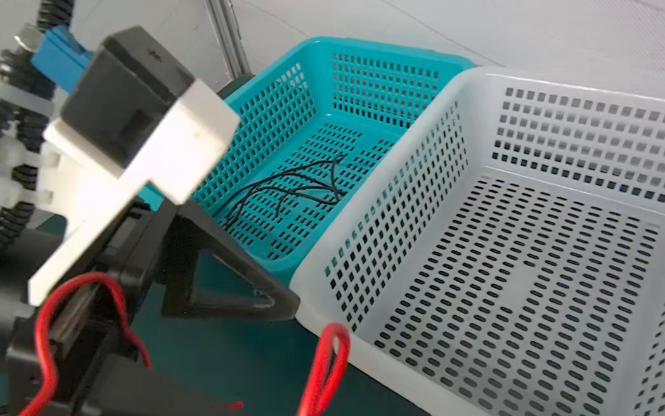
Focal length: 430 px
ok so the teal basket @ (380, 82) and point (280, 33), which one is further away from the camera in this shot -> Point (280, 33).
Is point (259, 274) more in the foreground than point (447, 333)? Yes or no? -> Yes.
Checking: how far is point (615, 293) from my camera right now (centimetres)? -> Roughly 39.7 cm.
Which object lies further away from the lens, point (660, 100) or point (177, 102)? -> Point (660, 100).
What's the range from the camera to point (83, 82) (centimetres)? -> Roughly 11.4 cm.
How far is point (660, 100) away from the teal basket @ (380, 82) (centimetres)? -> Roughly 30.0 cm.
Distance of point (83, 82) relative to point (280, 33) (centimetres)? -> Roughly 68.2 cm.
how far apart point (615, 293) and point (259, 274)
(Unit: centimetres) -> Roughly 33.4 cm.
